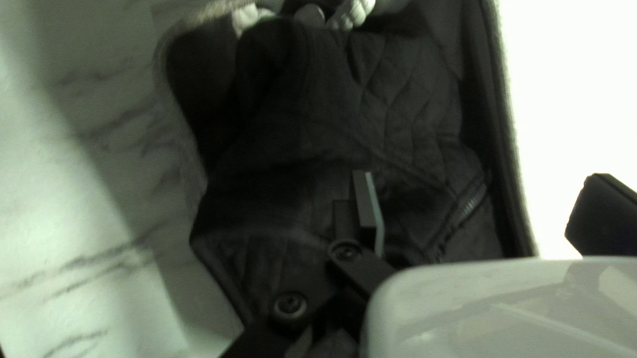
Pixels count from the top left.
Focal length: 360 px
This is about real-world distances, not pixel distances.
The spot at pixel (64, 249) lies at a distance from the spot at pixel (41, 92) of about 4 inches.
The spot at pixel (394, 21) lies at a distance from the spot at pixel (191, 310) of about 11 inches.
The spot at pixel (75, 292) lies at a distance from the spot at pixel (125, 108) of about 6 inches.
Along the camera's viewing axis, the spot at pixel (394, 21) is 9 inches out.
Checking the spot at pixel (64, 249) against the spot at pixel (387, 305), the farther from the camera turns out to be the spot at pixel (64, 249).
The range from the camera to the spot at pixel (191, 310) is 12 inches.
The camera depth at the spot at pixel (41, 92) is 10 inches.
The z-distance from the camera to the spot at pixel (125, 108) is 10 inches.
